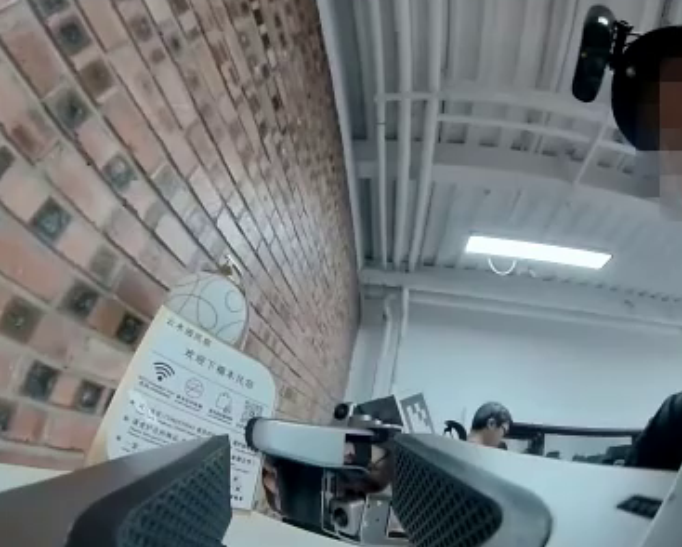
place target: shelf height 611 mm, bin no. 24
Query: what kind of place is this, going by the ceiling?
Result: It's an indoor room with an exposed white ceiling, pipes and a strip light.
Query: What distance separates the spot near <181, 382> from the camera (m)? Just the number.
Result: 0.166
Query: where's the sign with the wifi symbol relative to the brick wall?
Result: The sign is right next to the brick wall, in front of it.
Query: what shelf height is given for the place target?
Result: 611 mm
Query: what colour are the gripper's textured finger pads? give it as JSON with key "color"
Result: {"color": "dark grey"}
